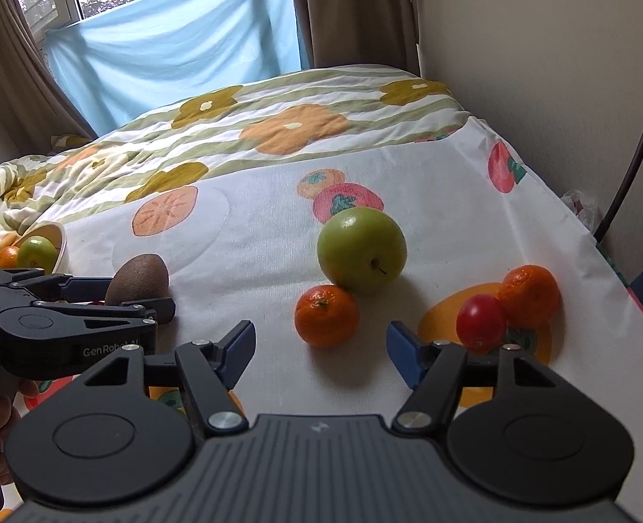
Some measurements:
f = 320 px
Of the two, the kiwi near (139, 281) and the cherry tomato near (481, 322), the farther is the kiwi.
Of the two, the green apple near (362, 255) and pixel (193, 149), the farther is pixel (193, 149).
Of the two, pixel (189, 103) and the small mandarin near (326, 316), the farther is pixel (189, 103).
Of the two, pixel (525, 449) and pixel (391, 405), the farther is pixel (391, 405).
Of the two, pixel (149, 101) and pixel (537, 48), the farther is pixel (149, 101).
Measured from the camera, pixel (364, 386) is 6.6in away.
Measured point to point, the small mandarin near (326, 316) and the kiwi near (139, 281) are 5.2in apart.
